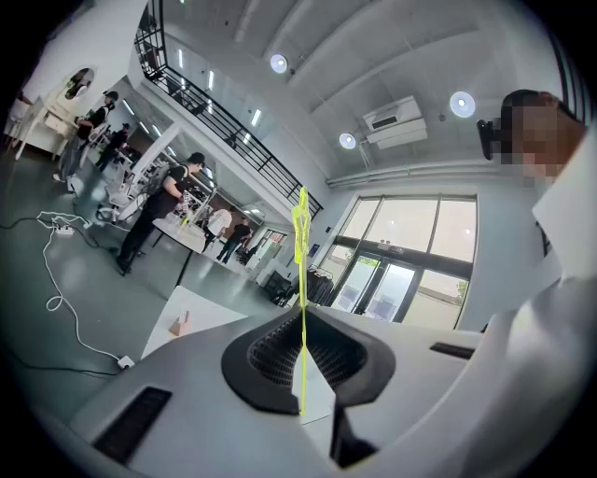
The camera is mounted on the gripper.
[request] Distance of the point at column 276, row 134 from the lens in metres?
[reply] ~4.3 metres
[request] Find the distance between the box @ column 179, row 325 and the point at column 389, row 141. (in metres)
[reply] ~4.9 metres
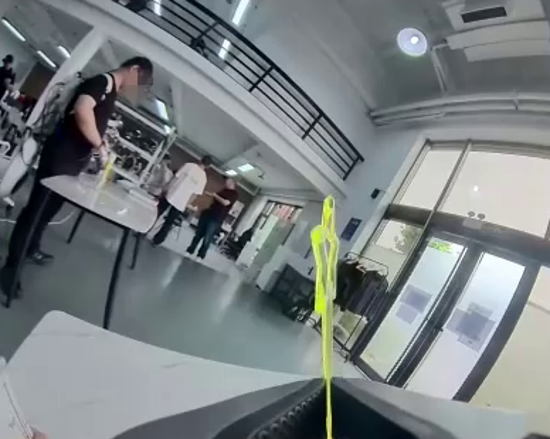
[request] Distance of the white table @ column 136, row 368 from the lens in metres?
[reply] ~0.3 metres
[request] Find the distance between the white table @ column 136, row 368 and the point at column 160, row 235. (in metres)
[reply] ~3.2 metres
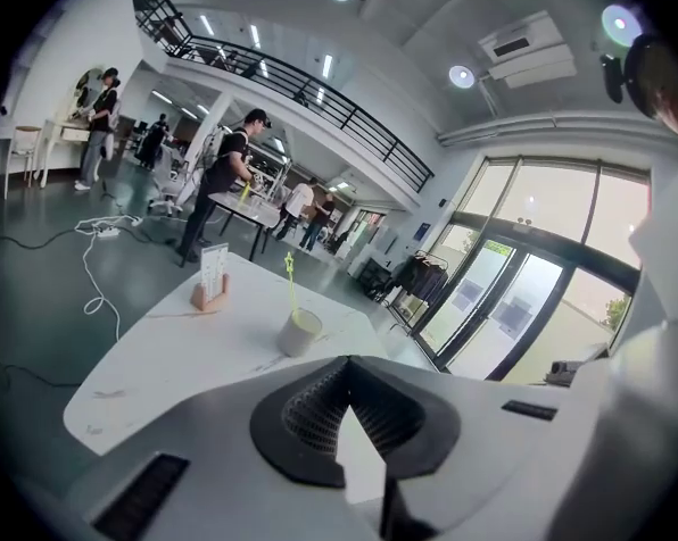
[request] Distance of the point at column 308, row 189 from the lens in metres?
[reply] ~3.4 metres
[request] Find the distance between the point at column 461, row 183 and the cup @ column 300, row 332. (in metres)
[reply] ~4.4 metres
